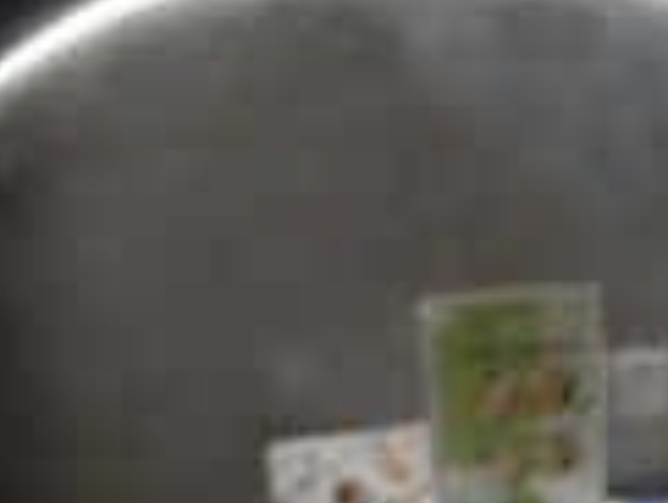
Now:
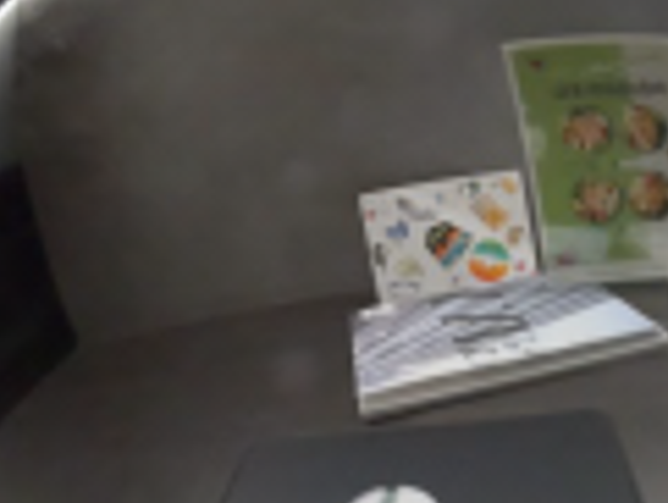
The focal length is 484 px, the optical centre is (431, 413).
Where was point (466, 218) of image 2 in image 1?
[372, 473]
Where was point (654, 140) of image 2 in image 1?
[560, 401]
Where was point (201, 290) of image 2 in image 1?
[109, 501]
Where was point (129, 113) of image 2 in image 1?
[55, 293]
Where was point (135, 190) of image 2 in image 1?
[53, 381]
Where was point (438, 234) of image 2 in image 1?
[344, 490]
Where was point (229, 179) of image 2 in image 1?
[142, 397]
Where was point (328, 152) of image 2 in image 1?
[240, 389]
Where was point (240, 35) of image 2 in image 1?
[167, 239]
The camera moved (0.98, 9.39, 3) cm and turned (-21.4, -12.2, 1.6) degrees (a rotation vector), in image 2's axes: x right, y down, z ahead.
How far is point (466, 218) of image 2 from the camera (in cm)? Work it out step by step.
In image 1: (372, 473)
Lens distortion: too large to triangulate
Depth by eye: about 58.2 cm
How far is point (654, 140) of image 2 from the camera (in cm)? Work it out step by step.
In image 1: (560, 401)
Lens distortion: too large to triangulate
Depth by eye: about 44.9 cm
